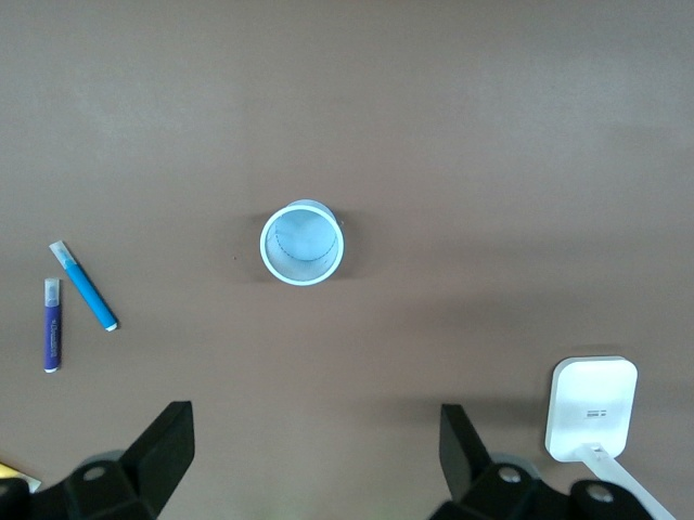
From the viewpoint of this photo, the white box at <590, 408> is 61.3 cm away.
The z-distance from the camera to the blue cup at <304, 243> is 55.2 cm.
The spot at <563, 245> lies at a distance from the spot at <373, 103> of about 31.9 cm.
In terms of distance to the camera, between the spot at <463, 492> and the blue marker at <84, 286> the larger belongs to the blue marker at <84, 286>.
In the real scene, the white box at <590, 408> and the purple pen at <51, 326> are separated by 76.5 cm, point to point.
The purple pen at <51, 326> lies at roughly 55.3 cm from the camera.
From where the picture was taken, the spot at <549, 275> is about 58.0 cm away.
